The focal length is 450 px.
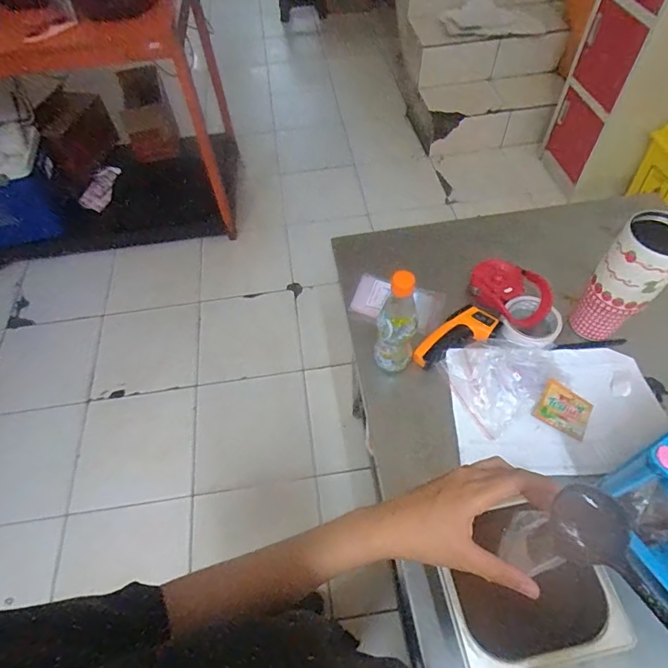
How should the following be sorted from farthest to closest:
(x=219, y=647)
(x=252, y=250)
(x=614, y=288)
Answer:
(x=252, y=250)
(x=614, y=288)
(x=219, y=647)

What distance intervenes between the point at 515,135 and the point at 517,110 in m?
0.117

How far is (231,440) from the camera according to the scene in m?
1.703

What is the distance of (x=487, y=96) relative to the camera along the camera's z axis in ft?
7.280

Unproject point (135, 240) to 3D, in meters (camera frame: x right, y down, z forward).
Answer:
(-0.992, -0.470, 2.235)

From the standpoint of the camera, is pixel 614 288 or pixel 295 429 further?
pixel 295 429

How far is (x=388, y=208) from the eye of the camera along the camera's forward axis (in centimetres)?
218.4

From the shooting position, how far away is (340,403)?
1613 mm

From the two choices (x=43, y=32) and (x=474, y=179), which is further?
(x=474, y=179)

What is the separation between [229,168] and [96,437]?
1.357m

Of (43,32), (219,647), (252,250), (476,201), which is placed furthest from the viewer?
(476,201)

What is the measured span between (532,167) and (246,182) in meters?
1.382

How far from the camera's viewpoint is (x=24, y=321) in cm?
192.9

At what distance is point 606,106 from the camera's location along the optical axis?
5.968 ft

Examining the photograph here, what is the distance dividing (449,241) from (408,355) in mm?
353

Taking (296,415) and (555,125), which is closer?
(296,415)

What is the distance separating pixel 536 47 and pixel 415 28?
60.0 centimetres

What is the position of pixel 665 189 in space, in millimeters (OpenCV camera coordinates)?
(1397, -610, 1884)

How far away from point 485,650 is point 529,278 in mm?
561

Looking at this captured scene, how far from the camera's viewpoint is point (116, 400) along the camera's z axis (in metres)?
1.785

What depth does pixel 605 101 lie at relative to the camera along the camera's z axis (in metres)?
1.818

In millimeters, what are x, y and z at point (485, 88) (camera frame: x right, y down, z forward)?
(755, -1225, 2228)

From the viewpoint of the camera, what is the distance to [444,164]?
2246mm
